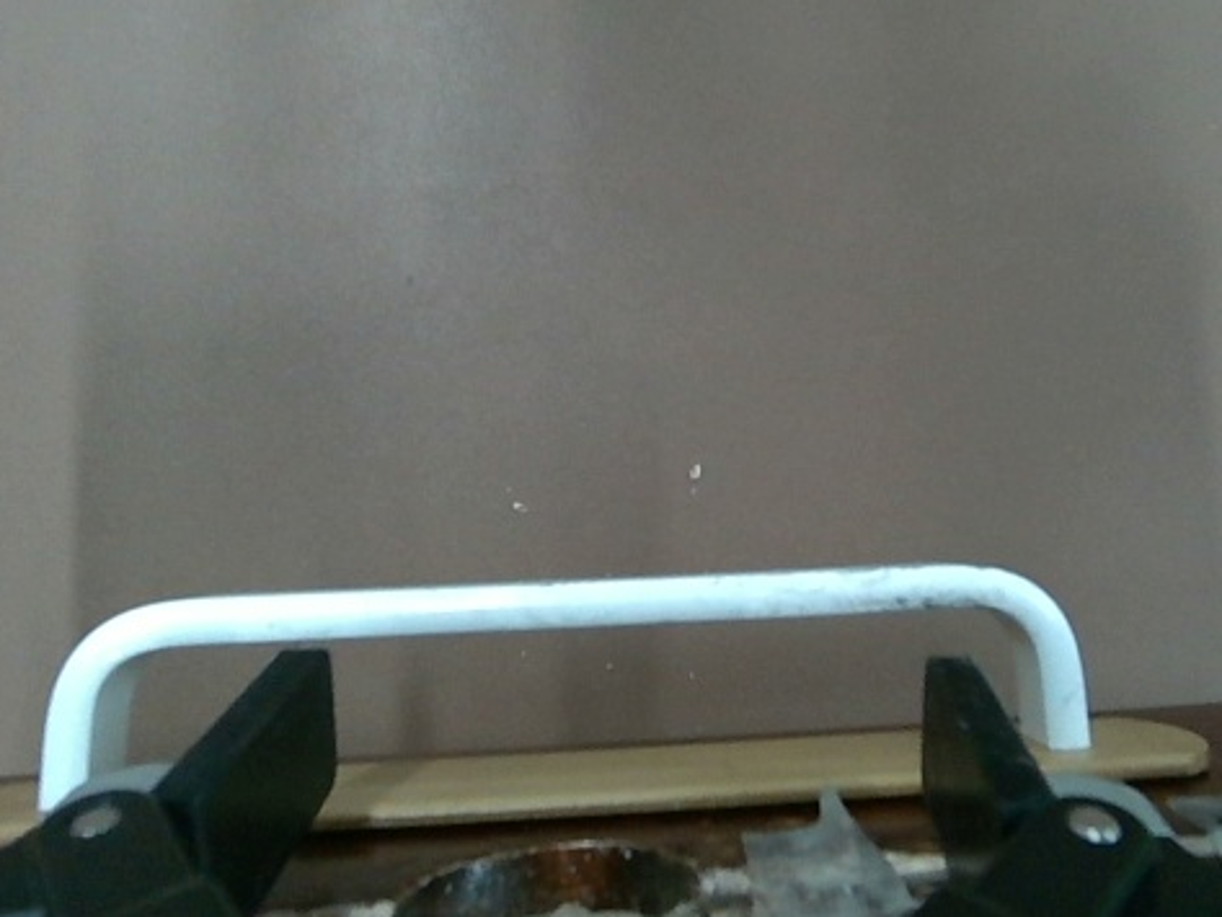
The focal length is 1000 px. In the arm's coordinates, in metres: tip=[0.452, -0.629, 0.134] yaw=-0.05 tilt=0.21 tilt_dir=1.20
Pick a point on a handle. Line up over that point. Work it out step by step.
Handle: at (559, 605)
Going straight down, the gripper lands at: (629, 588)
Offset right in the image ~ -0.012 m
Offset up in the image ~ 0.015 m
Image right, in the arm's axes = (cos(yaw), sin(yaw)) = (cos(-0.05), sin(-0.05)) = (0.999, -0.050)
Image up, in the arm's axes = (-sin(yaw), cos(yaw)) = (0.050, 0.999)
Move = offset right * image right + offset up * image up = -0.012 * (0.999, -0.050) + 0.015 * (0.050, 0.999) = (-0.011, 0.016) m
Target = tip + move = (0.452, -0.629) + (-0.011, 0.016) = (0.441, -0.613) m
Distance to move = sqrt((-0.011)**2 + 0.016**2) = 0.019 m
Already lined up (within 0.02 m)? 0.019 < 0.02, so yes
